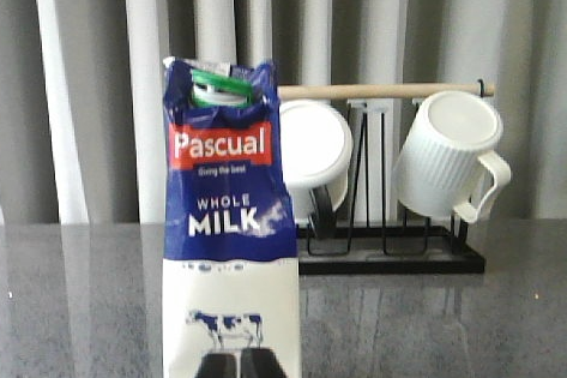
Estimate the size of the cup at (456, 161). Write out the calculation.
Real size ≈ 11.3 cm
Endpoints: (434, 216), (482, 101)
Size in pixels = √((482 − 434)² + (216 − 101)²) = 125 px
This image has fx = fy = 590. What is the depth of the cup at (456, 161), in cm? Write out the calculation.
Depth = focal length × real size ÷ size in pixels = 590 × 11.3 ÷ 125 = 53.3 cm
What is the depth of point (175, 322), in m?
0.284
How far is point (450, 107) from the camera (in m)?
0.538
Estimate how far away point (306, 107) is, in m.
0.525
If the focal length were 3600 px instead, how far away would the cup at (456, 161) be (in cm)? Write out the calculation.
Depth = focal length × real size ÷ size in pixels = 3600 × 11.3 ÷ 125 = 325.4 cm
